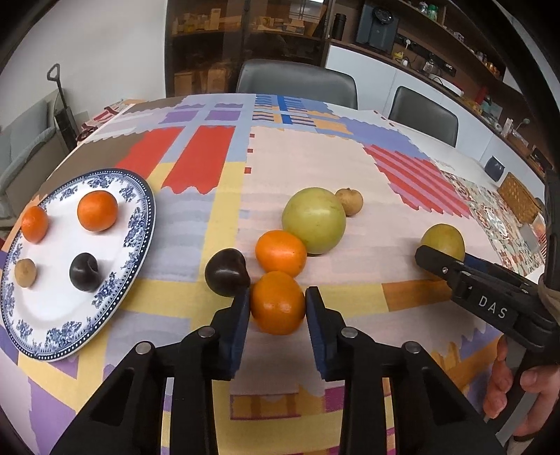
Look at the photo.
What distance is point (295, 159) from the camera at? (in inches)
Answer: Roughly 10.1 in from the viewpoint.
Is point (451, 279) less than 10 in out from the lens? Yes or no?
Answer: Yes.
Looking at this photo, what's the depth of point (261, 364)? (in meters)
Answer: Maybe 0.109 m.
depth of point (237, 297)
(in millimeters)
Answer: About 104 mm.
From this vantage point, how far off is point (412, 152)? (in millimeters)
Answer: Roughly 374 mm.
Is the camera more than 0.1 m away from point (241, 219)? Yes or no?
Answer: Yes.
